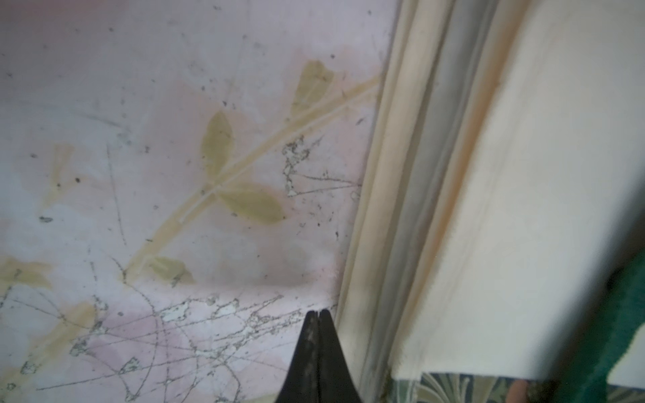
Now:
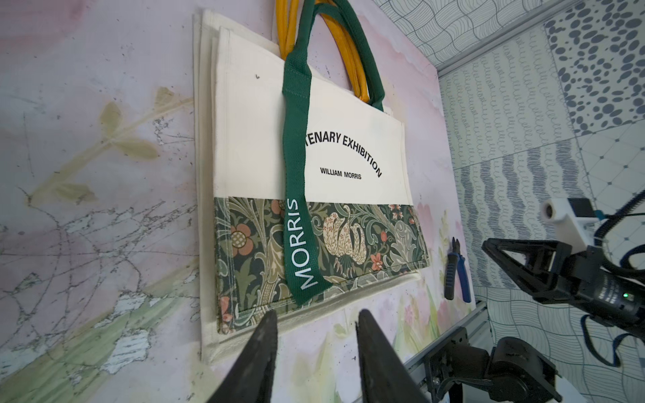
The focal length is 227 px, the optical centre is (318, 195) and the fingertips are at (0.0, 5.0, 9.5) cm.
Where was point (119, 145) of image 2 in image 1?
[226, 198]
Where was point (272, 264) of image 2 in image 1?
out of view
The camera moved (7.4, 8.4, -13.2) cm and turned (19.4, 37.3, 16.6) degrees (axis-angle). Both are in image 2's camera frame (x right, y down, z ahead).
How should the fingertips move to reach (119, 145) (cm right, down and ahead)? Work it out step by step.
Same point in image 1: (226, 198)
Lens distortion: small
With the camera's turn undone = (226, 198) rotated by (-19.4, -37.3, -16.6) degrees = (-76, 414)
Disparity in y = 414 - 145 = 269 px
Pixels from centre = 414 - 195 = 219 px
Depth = (focal length × move down - pixels from centre × move ahead) / disparity = (227 × 8.4 - 219 × (-13.2)) / 269 = (1906.8 - (-2890.8)) / 269 = 4797.6 / 269 = 17.8 cm
Right of the camera ≈ -15.6 cm
Down from the camera ≈ -3.7 cm
Offset = (right, down, depth) - fingertips = (-15.6, -3.7, 17.8) - (0.0, 5.0, 9.5) = (-15.6, -8.7, 8.3) cm
Is that point where the fingertips would close? no
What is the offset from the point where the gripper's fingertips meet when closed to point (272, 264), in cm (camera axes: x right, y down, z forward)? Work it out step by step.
Same point in image 1: out of view, so can't triangulate
Depth ≈ 20.9 cm
Right of the camera ≈ -4.2 cm
Down from the camera ≈ 5.9 cm
Offset = (right, down, depth) - fingertips = (-4.2, 5.9, 20.9) - (0.0, 5.0, 9.5) = (-4.2, 0.9, 11.4) cm
Is that point where the fingertips would close? no
